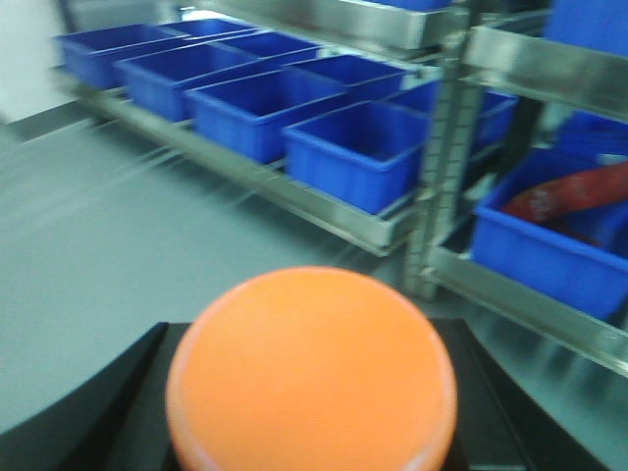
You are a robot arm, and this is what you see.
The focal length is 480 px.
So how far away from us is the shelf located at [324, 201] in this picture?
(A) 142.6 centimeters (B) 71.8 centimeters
(A) 142.6 centimeters
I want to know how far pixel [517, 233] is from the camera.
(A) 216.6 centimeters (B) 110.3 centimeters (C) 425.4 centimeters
(B) 110.3 centimeters
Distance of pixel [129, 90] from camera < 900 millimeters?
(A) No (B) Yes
(A) No
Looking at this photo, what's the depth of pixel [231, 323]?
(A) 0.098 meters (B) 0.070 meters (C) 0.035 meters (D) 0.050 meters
(A) 0.098 meters
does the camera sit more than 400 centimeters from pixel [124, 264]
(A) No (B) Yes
(A) No
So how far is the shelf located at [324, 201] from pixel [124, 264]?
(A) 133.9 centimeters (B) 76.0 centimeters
(B) 76.0 centimeters
